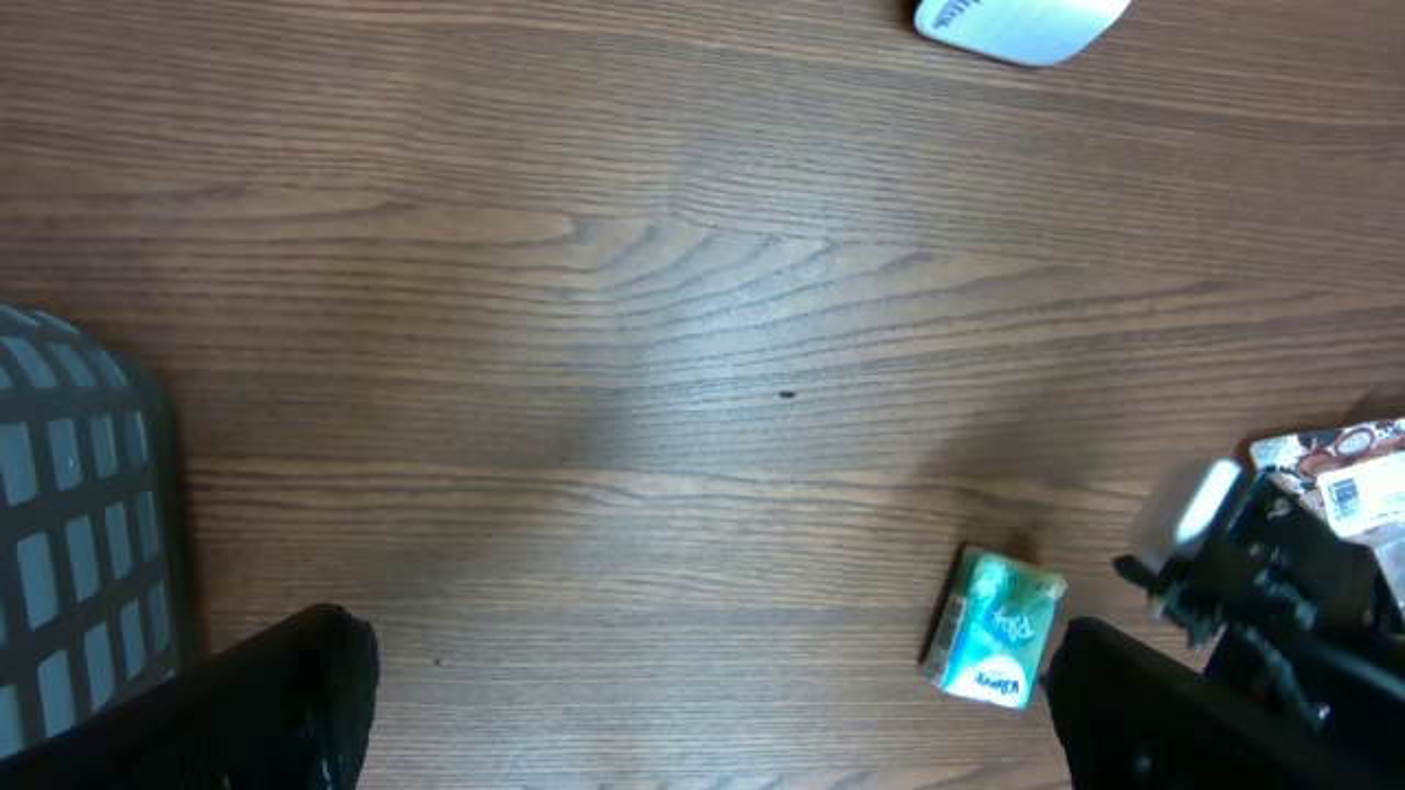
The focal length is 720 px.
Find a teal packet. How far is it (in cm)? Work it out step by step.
Location: (1002, 602)
Endpoints: (971, 698), (1016, 562)
Apparent size = sqrt((1016 - 971)**2 + (698 - 562)**2) = 143 px
Actual size ~ 7.3 cm
Depth = focal length * actual size / apparent size = 720 * 7.3 / 143 = 36.8 cm
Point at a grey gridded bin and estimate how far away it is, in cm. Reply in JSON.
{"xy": [95, 591], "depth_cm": 23.2}
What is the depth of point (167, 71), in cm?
31.1
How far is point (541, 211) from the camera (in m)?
0.34
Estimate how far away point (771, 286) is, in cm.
36.5
